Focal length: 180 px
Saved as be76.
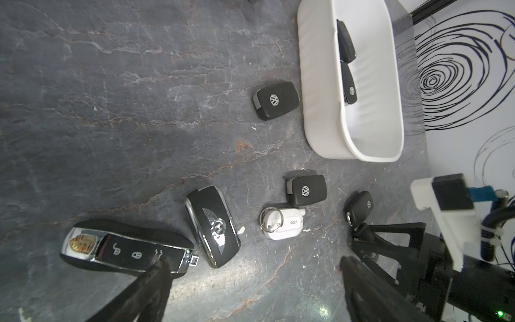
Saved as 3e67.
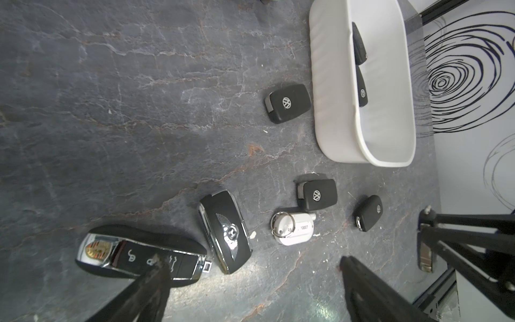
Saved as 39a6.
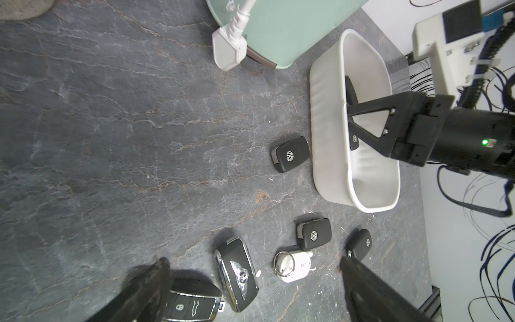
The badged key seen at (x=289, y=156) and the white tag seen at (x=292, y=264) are 12.6 centimeters apart.
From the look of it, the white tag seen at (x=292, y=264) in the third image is 22.1 centimeters from the camera.
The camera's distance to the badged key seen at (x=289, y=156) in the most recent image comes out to 23.3 centimeters.
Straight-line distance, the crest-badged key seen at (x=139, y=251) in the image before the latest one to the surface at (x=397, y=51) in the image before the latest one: 41.0 centimeters.
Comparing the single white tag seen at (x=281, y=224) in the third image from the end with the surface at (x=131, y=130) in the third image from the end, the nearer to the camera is the surface at (x=131, y=130) in the third image from the end.
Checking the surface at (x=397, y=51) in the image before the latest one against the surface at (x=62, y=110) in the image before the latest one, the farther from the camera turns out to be the surface at (x=397, y=51) in the image before the latest one.
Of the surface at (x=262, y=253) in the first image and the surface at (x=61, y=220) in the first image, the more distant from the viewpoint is the surface at (x=262, y=253) in the first image.
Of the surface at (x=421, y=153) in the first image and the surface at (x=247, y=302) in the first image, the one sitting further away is the surface at (x=421, y=153) in the first image.
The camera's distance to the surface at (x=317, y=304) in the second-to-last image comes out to 22.3 centimeters.
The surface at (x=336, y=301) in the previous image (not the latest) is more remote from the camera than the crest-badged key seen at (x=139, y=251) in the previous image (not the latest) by 12.6 centimeters.
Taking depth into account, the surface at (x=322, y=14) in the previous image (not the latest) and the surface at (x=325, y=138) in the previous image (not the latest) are 14.6 centimeters apart.
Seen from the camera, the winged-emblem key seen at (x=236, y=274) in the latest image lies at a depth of 17.3 centimeters.
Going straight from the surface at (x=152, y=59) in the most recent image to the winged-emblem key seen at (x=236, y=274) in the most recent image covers 20.6 centimeters.
